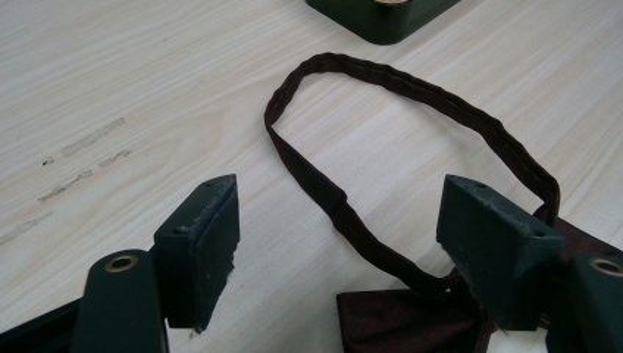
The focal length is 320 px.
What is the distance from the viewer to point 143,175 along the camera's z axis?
177mm

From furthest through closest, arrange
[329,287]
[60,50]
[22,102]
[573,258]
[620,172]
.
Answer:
1. [60,50]
2. [22,102]
3. [620,172]
4. [329,287]
5. [573,258]

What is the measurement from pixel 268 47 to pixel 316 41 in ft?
0.116

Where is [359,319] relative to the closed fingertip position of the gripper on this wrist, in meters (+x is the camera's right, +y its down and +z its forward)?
(0.010, 0.050, 0.015)

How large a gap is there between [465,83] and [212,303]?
201mm

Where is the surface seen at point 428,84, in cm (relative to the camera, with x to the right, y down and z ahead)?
(7.0, -5.6, 19.2)

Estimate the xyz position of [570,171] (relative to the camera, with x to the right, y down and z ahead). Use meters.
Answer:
(0.139, -0.003, 0.169)

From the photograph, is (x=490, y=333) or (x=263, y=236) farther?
(x=263, y=236)

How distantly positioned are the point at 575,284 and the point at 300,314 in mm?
103

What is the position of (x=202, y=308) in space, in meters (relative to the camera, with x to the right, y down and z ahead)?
(-0.024, 0.029, 0.071)

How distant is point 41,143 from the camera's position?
0.191m

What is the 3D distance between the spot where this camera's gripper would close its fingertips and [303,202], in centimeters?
5.4

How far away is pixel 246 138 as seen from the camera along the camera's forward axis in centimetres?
18.8

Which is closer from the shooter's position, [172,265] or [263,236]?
[172,265]

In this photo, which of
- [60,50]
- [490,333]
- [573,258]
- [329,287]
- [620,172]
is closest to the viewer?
[573,258]

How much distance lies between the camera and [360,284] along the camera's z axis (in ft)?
0.471

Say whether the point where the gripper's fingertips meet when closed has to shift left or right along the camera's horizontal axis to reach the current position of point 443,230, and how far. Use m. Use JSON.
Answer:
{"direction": "right", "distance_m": 0.034}

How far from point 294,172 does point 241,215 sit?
0.117ft

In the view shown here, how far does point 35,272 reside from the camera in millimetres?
151

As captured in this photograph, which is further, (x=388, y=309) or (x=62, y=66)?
(x=62, y=66)

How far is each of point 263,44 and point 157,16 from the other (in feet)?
0.318

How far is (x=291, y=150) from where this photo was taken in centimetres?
17.5

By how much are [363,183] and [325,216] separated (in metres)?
0.028

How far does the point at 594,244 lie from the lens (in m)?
0.129

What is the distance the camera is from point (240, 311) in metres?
0.140

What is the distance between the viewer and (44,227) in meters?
0.163

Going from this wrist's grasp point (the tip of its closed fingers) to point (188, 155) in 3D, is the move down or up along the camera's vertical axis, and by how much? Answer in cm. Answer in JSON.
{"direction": "up", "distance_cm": 2.0}
